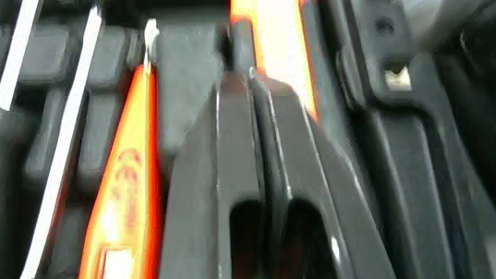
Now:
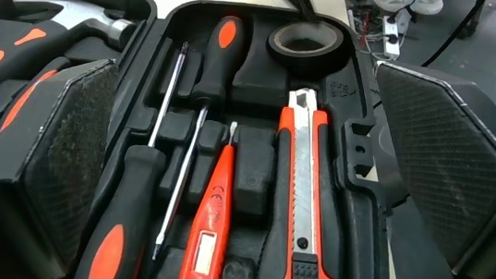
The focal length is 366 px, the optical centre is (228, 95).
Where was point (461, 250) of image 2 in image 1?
on the gripper
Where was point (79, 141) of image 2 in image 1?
on the gripper
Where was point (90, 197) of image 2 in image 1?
on the gripper
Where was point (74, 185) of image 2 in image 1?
on the gripper
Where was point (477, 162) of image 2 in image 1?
on the gripper
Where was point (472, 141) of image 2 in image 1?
on the gripper
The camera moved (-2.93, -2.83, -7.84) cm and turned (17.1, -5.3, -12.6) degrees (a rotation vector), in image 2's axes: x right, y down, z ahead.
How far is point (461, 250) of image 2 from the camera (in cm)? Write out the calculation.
Same point in image 1: it moves with the camera, so can't triangulate
Estimated depth ≈ 6.6 cm
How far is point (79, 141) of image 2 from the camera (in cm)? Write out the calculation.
Same point in image 1: it moves with the camera, so can't triangulate
Estimated depth ≈ 7.2 cm
